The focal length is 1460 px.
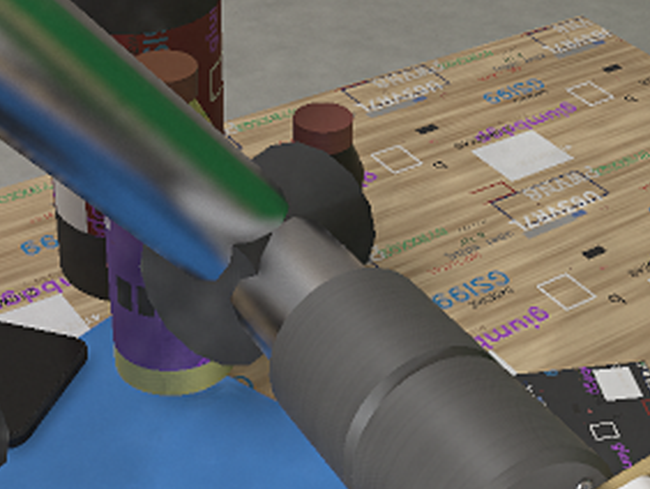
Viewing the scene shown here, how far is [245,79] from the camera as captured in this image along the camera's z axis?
8.015 feet

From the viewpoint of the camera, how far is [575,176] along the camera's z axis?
87.5cm

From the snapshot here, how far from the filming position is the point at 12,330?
2.420ft

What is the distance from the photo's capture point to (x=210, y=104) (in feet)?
2.394

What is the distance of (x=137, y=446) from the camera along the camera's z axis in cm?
68.3

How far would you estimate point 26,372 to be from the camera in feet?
2.337

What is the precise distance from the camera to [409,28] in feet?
8.558

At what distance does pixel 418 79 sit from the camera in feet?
3.188
